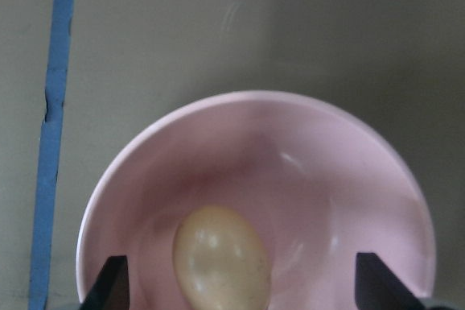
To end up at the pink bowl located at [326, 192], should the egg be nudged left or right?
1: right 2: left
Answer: 1
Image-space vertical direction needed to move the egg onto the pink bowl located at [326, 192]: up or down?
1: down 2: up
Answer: 2
